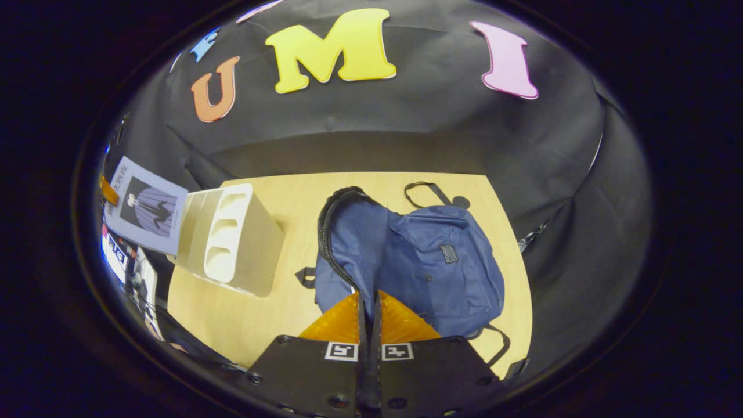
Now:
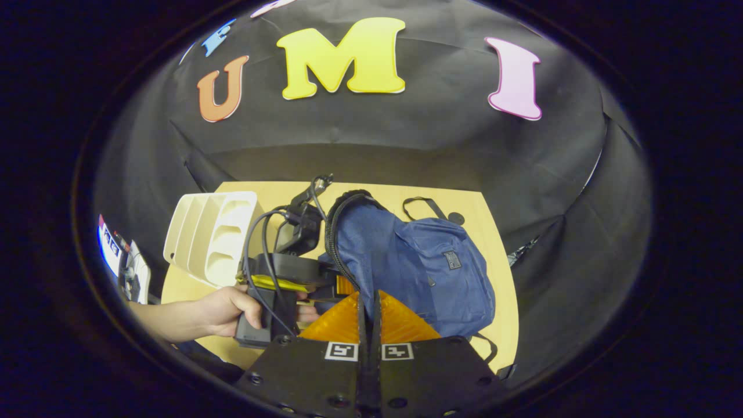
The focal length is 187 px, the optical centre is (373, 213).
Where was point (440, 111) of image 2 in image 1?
[435, 93]
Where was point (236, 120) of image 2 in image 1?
[232, 118]
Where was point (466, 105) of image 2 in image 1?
[461, 87]
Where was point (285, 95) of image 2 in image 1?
[278, 89]
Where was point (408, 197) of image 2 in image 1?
[410, 183]
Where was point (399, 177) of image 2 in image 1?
[399, 162]
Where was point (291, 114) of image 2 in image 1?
[286, 107]
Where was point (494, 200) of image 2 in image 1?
[499, 183]
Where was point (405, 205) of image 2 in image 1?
[407, 191]
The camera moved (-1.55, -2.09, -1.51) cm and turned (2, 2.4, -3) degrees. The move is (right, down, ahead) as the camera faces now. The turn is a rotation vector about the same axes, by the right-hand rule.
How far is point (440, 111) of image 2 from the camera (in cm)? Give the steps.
Same point in image 1: (435, 93)
Lens distortion: too large to triangulate
Depth: about 37.0 cm
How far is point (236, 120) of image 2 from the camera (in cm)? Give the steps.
Same point in image 1: (232, 118)
Lens distortion: too large to triangulate
Depth: about 41.9 cm
